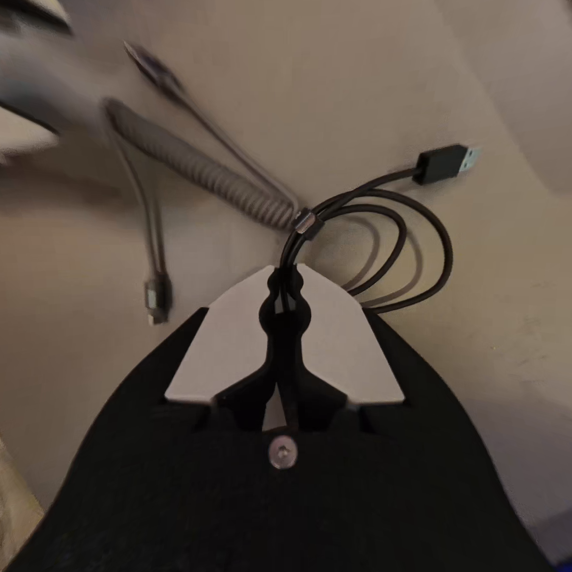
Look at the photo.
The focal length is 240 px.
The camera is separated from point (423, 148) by 15.2 centimeters.
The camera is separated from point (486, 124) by 14.8 centimeters.
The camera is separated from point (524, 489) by 15.9 centimeters.
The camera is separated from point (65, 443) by 18.4 centimeters.
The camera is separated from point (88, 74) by 16.5 centimeters.
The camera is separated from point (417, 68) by 14.9 centimeters.
